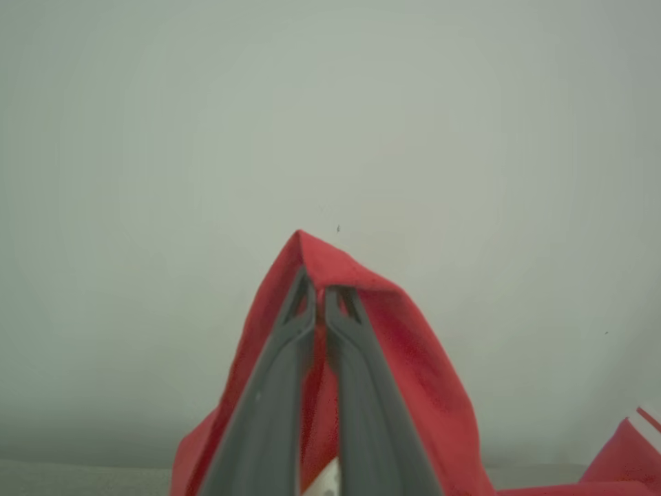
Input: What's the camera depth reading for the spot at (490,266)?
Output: 0.450 meters
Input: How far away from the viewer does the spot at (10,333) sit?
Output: 0.334 meters
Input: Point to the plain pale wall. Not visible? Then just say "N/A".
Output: (83,138)
